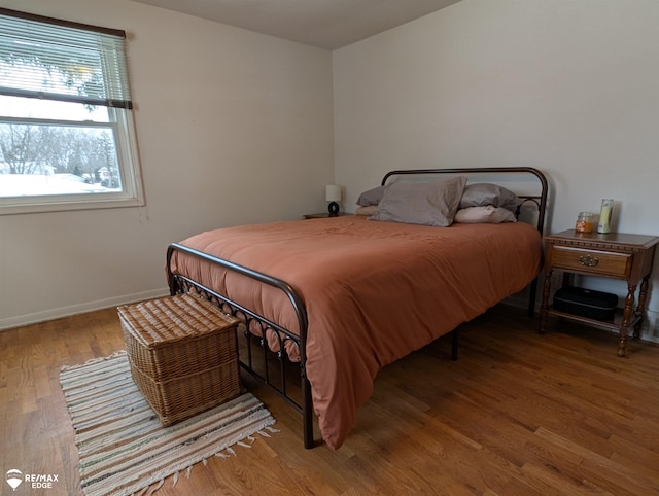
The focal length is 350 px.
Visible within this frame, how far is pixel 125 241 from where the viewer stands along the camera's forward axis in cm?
307

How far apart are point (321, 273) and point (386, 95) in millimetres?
2861

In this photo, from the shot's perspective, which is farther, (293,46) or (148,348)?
(293,46)

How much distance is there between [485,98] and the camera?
2895mm

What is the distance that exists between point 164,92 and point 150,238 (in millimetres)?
1282

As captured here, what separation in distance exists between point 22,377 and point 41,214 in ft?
4.15

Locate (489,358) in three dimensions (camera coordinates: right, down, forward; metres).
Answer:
(0.97, 0.67, 2.15)

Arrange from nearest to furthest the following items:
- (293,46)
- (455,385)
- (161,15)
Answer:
(455,385) < (161,15) < (293,46)

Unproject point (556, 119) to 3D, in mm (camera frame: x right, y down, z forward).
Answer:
(1633, -922, 2549)

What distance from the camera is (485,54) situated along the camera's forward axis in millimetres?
2838

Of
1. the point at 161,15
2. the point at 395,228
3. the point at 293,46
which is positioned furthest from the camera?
the point at 293,46

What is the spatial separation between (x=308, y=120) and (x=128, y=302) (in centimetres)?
264

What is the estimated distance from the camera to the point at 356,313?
1.36 metres

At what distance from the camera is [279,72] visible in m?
3.74

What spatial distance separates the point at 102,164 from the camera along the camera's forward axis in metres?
2.93

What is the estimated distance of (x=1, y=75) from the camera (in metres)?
2.45

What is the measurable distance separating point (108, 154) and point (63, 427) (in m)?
2.17

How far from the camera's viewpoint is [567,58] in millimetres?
2438

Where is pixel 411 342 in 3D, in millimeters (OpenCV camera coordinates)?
(366, 422, 1586)

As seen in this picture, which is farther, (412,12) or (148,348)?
(412,12)

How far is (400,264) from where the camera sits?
160 cm

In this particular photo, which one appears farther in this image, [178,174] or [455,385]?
[178,174]

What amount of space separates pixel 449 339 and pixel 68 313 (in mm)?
2975
